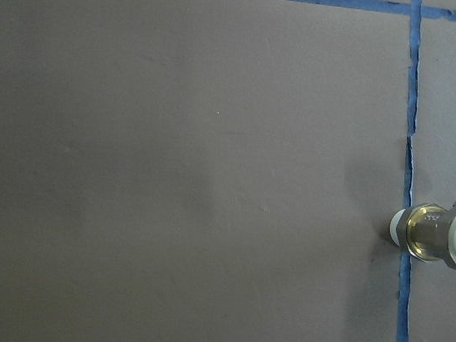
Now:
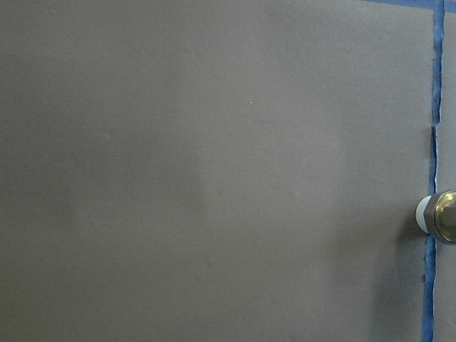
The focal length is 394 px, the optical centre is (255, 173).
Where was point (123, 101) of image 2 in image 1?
[84, 111]
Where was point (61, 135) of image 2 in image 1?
[19, 147]
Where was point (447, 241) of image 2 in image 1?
[419, 258]
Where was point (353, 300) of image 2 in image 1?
[324, 317]
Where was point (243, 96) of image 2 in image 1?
[210, 106]
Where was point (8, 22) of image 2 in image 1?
out of view
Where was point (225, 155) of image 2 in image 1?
[190, 167]
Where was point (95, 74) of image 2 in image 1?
[55, 84]
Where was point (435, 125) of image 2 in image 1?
[410, 136]
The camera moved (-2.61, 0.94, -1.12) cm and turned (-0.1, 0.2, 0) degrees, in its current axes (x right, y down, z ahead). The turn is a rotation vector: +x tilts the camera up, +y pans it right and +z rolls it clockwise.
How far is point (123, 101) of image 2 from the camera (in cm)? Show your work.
Same point in image 1: (84, 111)
Lens distortion: small
Corrected for the turn = (84, 111) rotated by (0.1, -0.2, 0) degrees = (82, 110)
Shift in x = 82 − 123 = -41 px
Pixels from centre = 82 − 255 = -173 px
Depth = (focal length × move right − pixels from centre × move ahead) / shift = (394 × (-2.61) − (-173) × (-1.12)) / (-41) = (-1028.34 − 193.76) / (-41) = -1222.1 / (-41) = 29.8 cm
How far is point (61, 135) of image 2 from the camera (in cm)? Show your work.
Same point in image 1: (19, 147)
Lens distortion: small
Corrected for the turn = (19, 147) rotated by (0.1, -0.2, 0) degrees = (17, 146)
Shift in x = 17 − 61 = -44 px
Pixels from centre = 17 − 255 = -238 px
Depth = (focal length × move right − pixels from centre × move ahead) / shift = (394 × (-2.61) − (-238) × (-1.12)) / (-44) = (-1028.34 − 266.56) / (-44) = -1294.9 / (-44) = 29.4 cm
